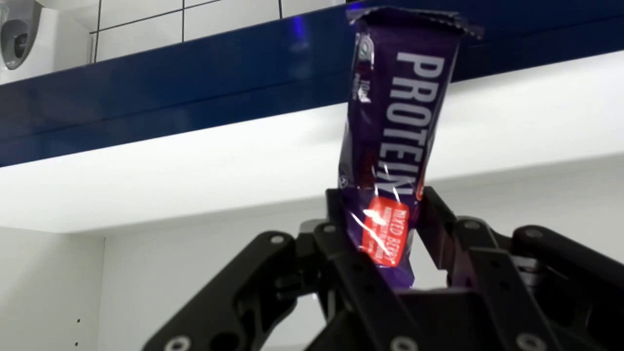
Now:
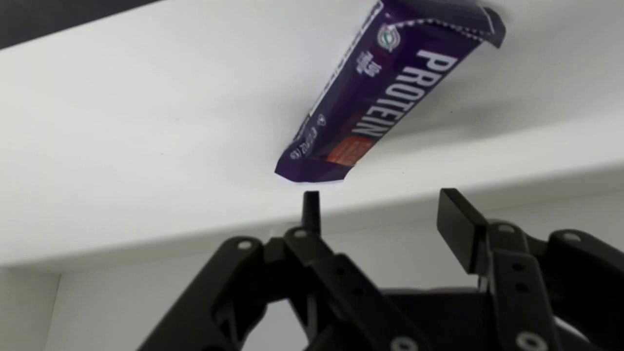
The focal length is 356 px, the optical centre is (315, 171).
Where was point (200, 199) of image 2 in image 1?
[231, 193]
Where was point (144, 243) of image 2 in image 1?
[180, 217]
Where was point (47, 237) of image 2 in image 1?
[112, 215]
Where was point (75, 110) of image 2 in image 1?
[173, 157]
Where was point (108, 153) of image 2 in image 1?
[182, 173]
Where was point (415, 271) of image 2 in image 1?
hidden
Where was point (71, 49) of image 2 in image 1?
[186, 136]
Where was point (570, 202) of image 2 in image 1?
[490, 188]
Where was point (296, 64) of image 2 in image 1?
[307, 137]
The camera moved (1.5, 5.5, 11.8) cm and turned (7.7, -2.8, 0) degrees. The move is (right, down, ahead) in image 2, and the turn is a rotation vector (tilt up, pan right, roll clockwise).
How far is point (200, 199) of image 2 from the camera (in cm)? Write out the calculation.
Match in image 1: (231, 193)
Lens distortion: small
Without the rotation = (231, 193) rotated by (-7.7, 2.8, 0) degrees = (248, 241)
Shift in x = 248 - 200 = 48 px
Pixels from centre = 248 - 315 = -67 px
Depth = (focal length · move right - pixels from centre · move ahead) / shift = (356 · 1.5 - (-67) · 11.8) / 48 = (534 - (-790.6)) / 48 = 1324.6 / 48 = 27.6 cm
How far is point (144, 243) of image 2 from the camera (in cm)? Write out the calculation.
Match in image 1: (180, 217)
Lens distortion: small
Without the rotation = (180, 217) rotated by (-7.7, 2.8, 0) degrees = (196, 266)
Shift in x = 196 - 144 = 52 px
Pixels from centre = 196 - 315 = -119 px
Depth = (focal length · move right - pixels from centre · move ahead) / shift = (356 · 1.5 - (-119) · 11.8) / 52 = (534 - (-1404.2)) / 52 = 1938.2 / 52 = 37.3 cm
